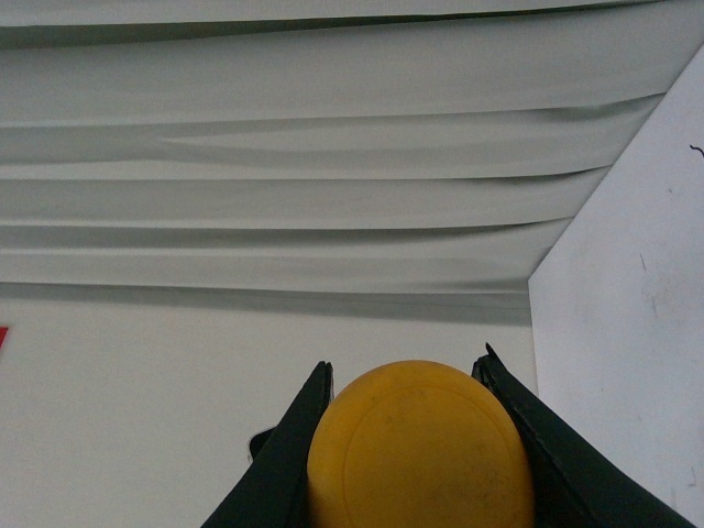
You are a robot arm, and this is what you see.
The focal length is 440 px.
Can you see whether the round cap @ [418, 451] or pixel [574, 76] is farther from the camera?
pixel [574, 76]
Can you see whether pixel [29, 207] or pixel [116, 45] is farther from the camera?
pixel [29, 207]
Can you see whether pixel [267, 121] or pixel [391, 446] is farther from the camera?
pixel [267, 121]
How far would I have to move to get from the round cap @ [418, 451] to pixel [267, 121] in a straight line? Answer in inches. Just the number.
16.5
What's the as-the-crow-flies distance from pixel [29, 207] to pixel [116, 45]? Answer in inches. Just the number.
14.7
